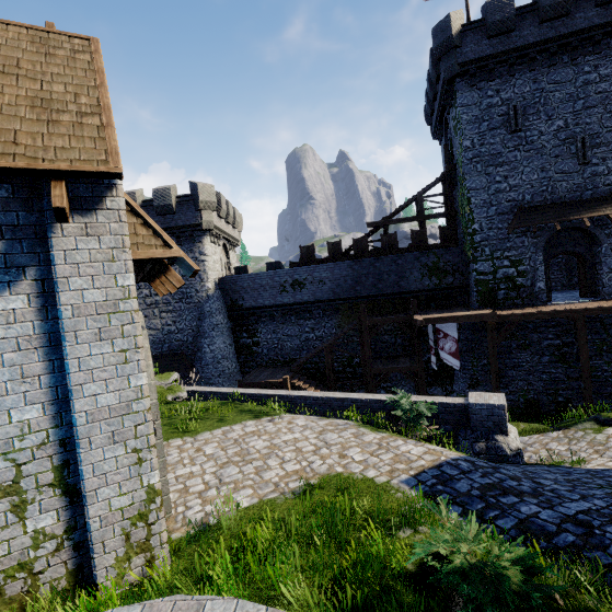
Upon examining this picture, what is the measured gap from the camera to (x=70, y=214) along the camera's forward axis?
15.5 feet

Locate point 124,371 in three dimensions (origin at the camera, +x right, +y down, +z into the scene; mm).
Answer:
(-2652, 953, 5042)

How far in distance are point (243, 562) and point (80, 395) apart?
3.47 metres

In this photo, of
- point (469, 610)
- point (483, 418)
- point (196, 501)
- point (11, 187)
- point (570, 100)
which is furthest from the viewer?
point (570, 100)

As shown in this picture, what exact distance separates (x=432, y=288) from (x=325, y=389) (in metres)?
9.90

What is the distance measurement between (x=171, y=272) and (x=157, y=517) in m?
4.10

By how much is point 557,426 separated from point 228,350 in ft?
63.1

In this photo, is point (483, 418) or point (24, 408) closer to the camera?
point (24, 408)

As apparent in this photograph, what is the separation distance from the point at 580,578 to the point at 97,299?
706 cm

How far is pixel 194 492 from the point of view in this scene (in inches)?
293

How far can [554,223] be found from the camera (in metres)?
19.6

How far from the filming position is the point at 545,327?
66.7 ft

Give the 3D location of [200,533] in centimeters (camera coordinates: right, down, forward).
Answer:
(-183, 394, 611)

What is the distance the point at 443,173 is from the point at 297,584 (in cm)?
2571

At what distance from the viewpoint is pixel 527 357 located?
20480mm

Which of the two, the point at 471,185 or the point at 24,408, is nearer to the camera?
the point at 24,408

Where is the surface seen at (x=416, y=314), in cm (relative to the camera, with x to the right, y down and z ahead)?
(662, 51, 2131)

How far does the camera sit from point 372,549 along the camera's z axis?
5.26 m

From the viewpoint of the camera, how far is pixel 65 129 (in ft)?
15.7

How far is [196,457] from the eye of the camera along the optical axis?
29.7ft

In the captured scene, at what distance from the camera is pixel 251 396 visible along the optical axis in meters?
14.6

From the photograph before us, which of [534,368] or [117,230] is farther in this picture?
[534,368]

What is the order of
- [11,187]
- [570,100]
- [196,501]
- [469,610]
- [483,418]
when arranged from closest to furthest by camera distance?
1. [469,610]
2. [11,187]
3. [196,501]
4. [483,418]
5. [570,100]
